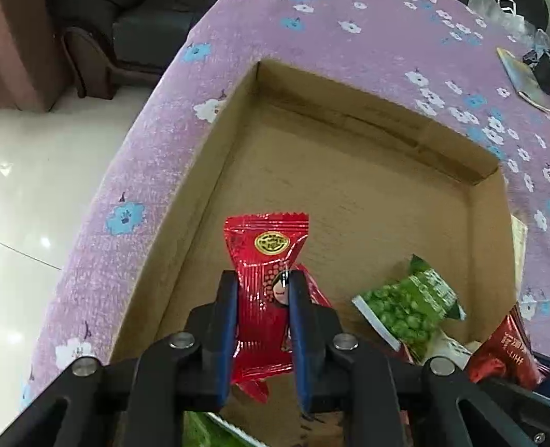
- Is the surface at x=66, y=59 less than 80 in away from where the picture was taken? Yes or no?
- Yes.
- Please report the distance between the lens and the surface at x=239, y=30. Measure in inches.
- 9.8 in.
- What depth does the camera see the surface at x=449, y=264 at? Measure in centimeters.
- 19.6 cm.
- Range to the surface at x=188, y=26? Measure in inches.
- 30.5 in.
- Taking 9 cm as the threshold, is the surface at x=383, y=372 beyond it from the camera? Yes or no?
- No.
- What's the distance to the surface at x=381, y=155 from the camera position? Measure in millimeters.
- 218 mm.
